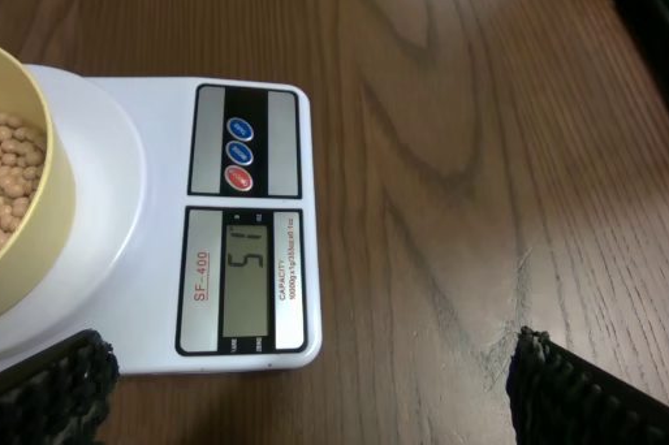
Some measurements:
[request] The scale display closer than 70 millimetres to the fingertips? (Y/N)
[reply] N
